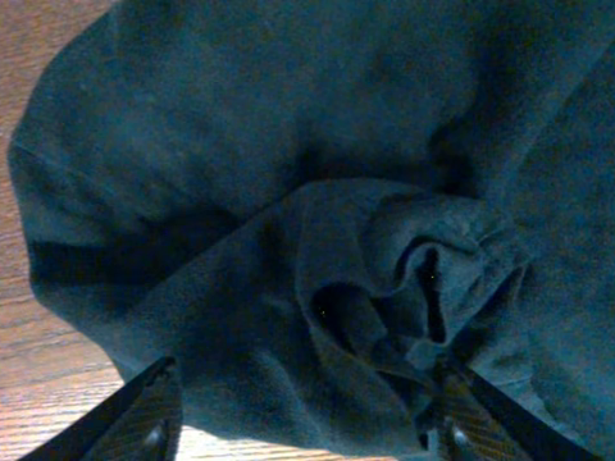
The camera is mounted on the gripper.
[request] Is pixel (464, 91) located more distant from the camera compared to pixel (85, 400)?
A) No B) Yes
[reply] A
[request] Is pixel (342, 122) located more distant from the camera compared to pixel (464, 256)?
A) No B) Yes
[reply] B
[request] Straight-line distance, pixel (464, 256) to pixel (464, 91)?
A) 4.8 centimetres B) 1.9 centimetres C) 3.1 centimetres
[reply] A
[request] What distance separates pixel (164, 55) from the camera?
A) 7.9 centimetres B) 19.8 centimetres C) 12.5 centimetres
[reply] C
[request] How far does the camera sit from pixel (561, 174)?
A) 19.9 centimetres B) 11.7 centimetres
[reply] B
